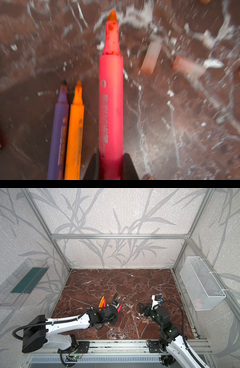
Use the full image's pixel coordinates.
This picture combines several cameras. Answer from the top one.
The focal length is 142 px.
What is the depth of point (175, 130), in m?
0.18
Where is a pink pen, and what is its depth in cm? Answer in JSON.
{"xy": [110, 98], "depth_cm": 8.2}
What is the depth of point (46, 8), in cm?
18.5
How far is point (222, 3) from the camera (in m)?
0.21
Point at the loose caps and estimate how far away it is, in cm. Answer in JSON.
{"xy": [150, 58], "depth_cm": 17.9}
